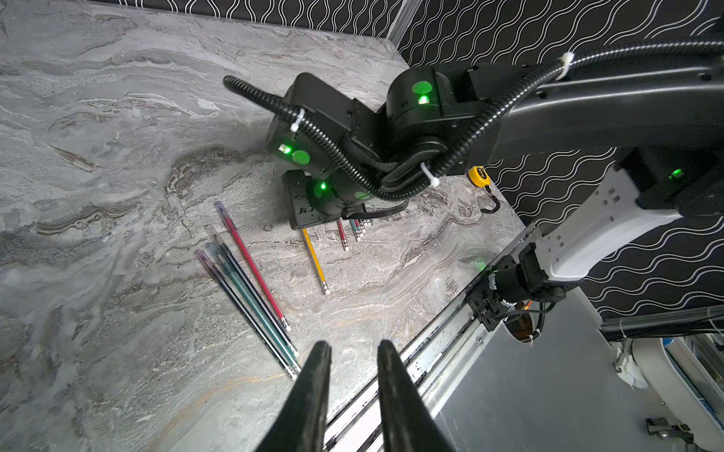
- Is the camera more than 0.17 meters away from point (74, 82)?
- Yes.
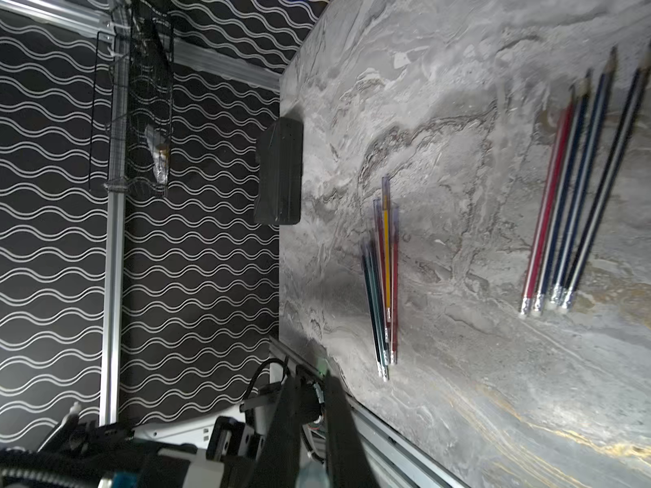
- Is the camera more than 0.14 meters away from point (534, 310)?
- Yes.
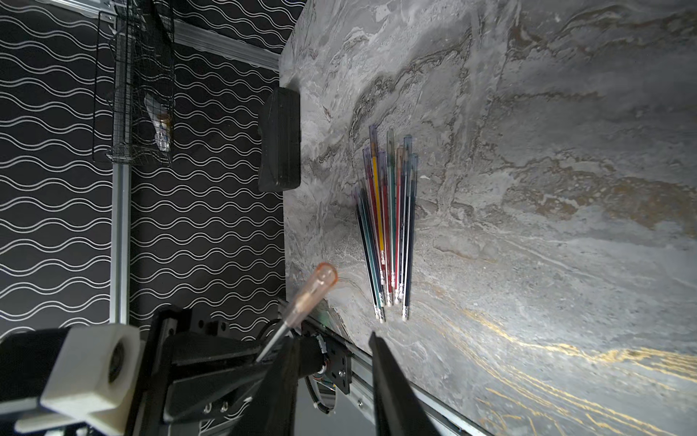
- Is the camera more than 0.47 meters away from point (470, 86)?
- No.
